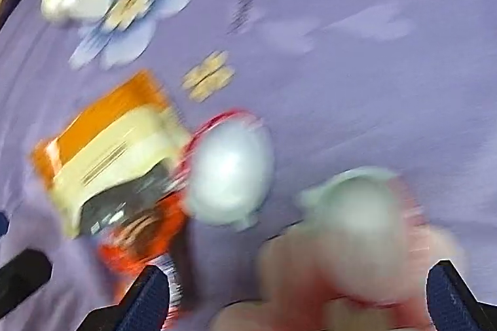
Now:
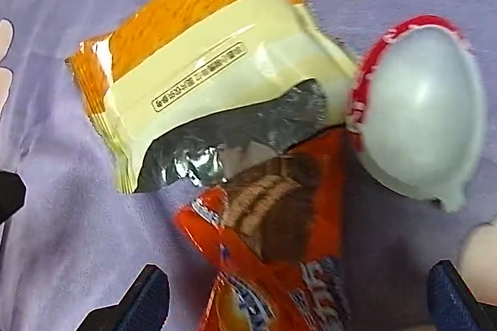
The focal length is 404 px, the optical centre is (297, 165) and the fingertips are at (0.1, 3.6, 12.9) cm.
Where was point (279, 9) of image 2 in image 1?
[148, 117]
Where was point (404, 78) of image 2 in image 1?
[207, 155]
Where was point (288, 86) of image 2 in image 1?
[150, 166]
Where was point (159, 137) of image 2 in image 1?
[86, 202]
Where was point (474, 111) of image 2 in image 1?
[255, 168]
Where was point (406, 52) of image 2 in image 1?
[210, 139]
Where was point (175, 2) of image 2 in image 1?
[93, 114]
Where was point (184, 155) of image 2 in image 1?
[106, 211]
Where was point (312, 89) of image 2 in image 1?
[163, 166]
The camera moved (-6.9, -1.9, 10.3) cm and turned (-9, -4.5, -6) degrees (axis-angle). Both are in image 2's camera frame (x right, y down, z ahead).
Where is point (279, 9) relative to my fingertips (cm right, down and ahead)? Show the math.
Same point in image 1: (148, 117)
Lens distortion: too large to triangulate
Estimated depth ≈ 15.5 cm
Right of the camera ≈ -0.7 cm
Down from the camera ≈ -6.3 cm
Offset = (right, down, depth) - fingertips = (-0.7, -6.3, 15.5) - (0.1, 3.6, 12.9) = (-0.8, -9.9, 2.6) cm
Between the fingers? no
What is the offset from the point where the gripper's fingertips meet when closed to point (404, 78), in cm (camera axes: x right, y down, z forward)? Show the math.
Same point in image 1: (207, 155)
Lens distortion: small
Corrected for the turn = (207, 155) rotated by (9, 4.5, 6) degrees = (243, 84)
Shift in x = 243 - 404 = -161 px
Pixels from centre = 243 - 297 = -54 px
Depth = (focal length * move right - pixels from centre * move ahead) / shift = (404 * (-6.9) - (-54) * 10.3) / (-161) = (-2787.6 - (-556.2)) / (-161) = -2231.4 / (-161) = 13.9 cm
Right of the camera ≈ 3.8 cm
Down from the camera ≈ -3.1 cm
Offset = (right, down, depth) - fingertips = (3.8, -3.1, 13.9) - (0.1, 3.6, 12.9) = (3.7, -6.7, 1.0) cm
Between the fingers? no
